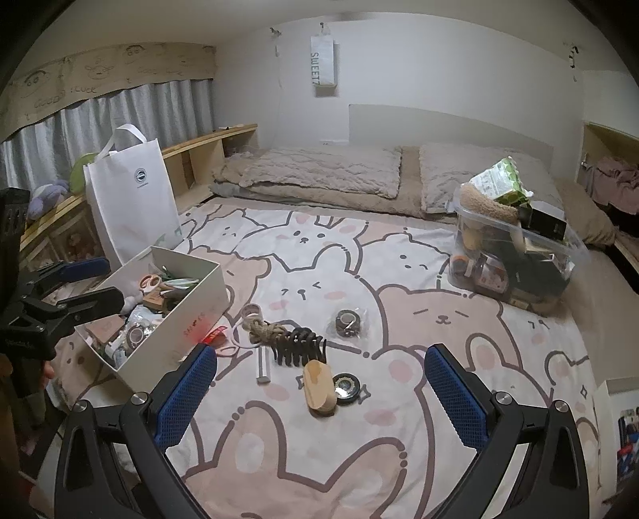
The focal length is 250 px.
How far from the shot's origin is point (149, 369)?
31.7 centimetres

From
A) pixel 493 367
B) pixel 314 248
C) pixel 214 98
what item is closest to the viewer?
pixel 493 367

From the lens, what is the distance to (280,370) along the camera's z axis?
40.1 cm

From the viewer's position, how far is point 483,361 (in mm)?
373

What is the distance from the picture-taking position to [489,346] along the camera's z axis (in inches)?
15.69

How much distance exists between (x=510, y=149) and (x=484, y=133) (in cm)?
15.3

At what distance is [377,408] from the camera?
33.4 cm

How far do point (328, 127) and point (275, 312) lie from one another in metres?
1.103

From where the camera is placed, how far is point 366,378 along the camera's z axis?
1.248 ft

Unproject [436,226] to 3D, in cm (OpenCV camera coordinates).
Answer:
(39.7, -16.5, 77.8)

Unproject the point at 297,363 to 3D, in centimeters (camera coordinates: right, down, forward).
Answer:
(-4.2, 15.4, 41.0)

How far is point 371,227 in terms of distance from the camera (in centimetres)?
78.6

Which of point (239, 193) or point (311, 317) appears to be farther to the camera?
point (239, 193)

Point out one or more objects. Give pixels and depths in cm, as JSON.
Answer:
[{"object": "bunny-print blanket", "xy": [419, 319], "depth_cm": 48.0}]

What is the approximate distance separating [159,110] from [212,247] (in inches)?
36.90

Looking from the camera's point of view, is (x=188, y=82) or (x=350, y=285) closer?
(x=350, y=285)

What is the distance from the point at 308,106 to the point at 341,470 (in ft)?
4.812

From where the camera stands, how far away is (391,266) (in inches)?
24.56
